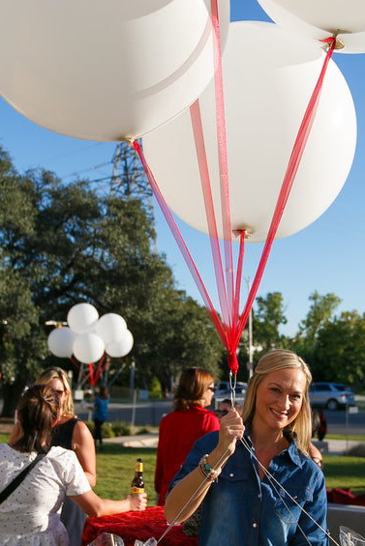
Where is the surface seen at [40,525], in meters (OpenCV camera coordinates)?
(-0.56, 0.99, 2.93)

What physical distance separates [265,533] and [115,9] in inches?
69.6

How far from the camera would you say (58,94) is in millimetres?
2403

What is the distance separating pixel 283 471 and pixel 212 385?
2.29 metres

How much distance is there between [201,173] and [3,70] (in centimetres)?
102

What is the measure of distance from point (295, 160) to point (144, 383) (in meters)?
41.9

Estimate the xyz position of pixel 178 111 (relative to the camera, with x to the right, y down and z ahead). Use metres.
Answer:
(-0.02, -0.62, 2.61)

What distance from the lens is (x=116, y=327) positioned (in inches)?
536

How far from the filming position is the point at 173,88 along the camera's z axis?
7.96 feet

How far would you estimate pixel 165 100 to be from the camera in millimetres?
2455

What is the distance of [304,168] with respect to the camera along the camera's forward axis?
3.10 meters

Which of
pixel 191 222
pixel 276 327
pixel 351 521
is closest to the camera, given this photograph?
pixel 191 222

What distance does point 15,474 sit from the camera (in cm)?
291

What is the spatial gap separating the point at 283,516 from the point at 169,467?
7.30 ft

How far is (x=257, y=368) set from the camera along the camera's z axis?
8.12 feet

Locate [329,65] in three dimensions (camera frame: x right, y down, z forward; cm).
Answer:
(68, -97, 312)

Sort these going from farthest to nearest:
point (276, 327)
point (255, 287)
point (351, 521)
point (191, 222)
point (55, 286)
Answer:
point (276, 327)
point (55, 286)
point (351, 521)
point (191, 222)
point (255, 287)

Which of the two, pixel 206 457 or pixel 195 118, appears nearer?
pixel 206 457

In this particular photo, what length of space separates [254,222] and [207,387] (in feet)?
5.18

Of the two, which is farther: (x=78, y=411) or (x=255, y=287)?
(x=78, y=411)

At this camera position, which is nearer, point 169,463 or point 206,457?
point 206,457

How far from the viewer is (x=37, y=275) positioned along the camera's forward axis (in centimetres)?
2236

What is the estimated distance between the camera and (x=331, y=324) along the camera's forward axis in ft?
133
